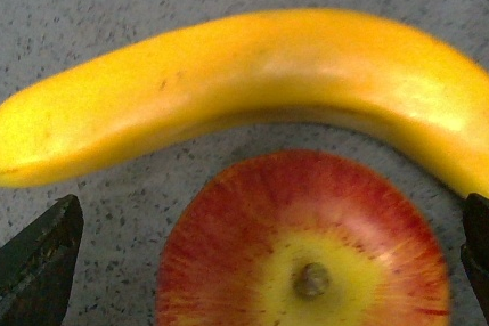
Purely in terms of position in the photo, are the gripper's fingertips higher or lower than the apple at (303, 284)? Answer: The gripper's fingertips are higher in the photo.
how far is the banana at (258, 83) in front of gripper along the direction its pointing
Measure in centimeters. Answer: Roughly 4.7 cm ahead of the tips.
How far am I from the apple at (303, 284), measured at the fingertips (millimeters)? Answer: About 19 mm.
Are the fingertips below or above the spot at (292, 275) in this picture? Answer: The fingertips appear above the spot at (292, 275) in the picture.
